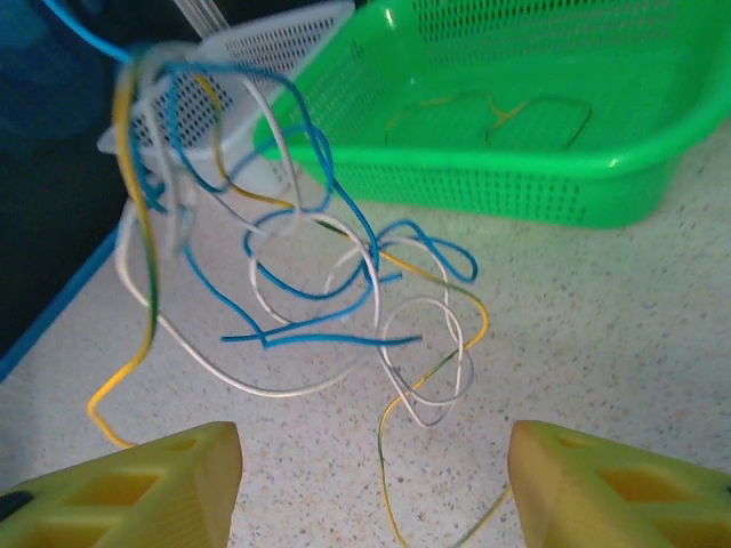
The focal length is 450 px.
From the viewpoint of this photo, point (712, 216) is 11.0in away.
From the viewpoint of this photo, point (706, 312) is 9.7in away.
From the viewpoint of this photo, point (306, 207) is 19.2in away.
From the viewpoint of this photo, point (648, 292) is 10.6in away.
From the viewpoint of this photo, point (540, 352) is 10.9in away.
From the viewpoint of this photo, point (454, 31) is 18.6in away.
